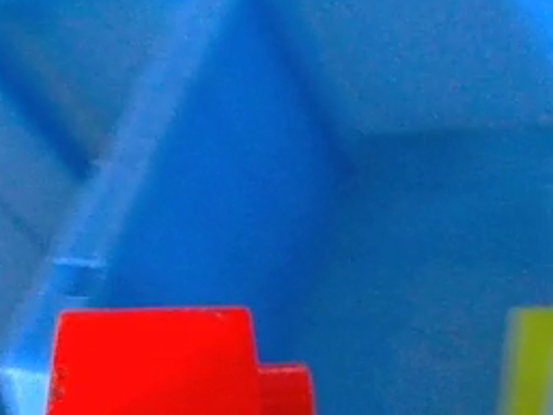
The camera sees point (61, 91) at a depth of 0.435 meters.
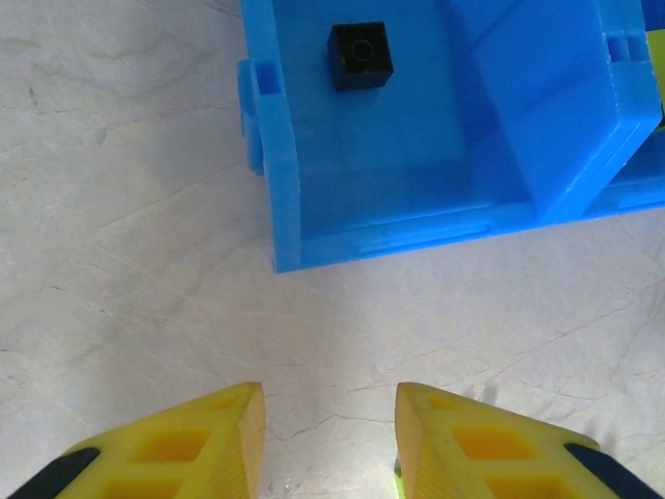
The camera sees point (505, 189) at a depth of 0.231 meters.
